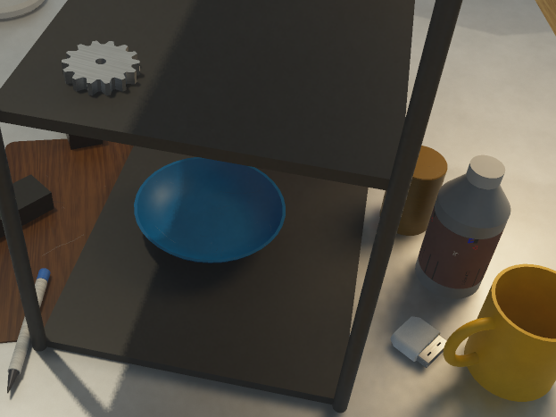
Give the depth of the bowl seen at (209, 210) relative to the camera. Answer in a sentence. That's 75.9 centimetres.
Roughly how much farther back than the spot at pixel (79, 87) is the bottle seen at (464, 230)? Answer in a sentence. The bottle seen at (464, 230) is farther by 17.3 centimetres.
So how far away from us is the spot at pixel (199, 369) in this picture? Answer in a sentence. That's 62.9 centimetres.
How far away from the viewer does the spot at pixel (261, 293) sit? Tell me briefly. Close to 69.3 centimetres.
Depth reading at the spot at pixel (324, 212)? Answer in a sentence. It's about 77.6 centimetres away.
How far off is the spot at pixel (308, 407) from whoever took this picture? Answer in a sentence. The depth is 62.3 centimetres.
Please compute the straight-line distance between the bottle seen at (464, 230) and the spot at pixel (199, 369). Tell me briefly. Approximately 25.7 centimetres.
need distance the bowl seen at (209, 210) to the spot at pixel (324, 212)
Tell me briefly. About 11.8 centimetres apart.
